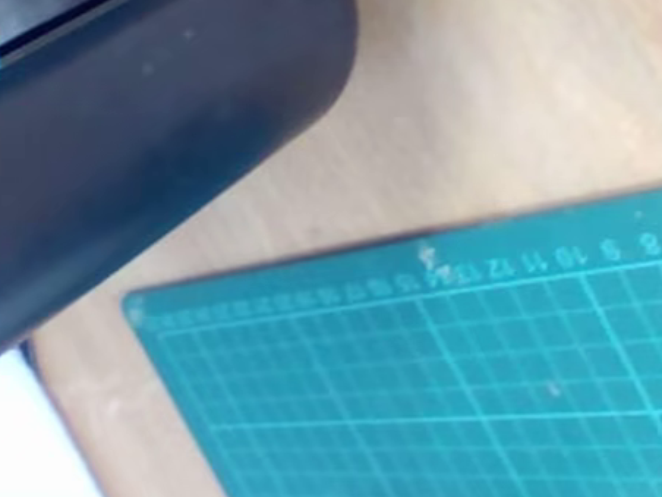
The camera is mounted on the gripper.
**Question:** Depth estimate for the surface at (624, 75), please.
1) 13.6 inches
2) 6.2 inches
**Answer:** 1)

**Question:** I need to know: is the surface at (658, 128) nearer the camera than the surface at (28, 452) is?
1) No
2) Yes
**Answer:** 2)

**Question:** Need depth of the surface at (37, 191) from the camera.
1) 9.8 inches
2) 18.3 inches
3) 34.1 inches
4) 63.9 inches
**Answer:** 1)

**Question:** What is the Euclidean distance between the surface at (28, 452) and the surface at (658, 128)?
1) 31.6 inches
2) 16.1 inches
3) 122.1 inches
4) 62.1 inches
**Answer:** 2)

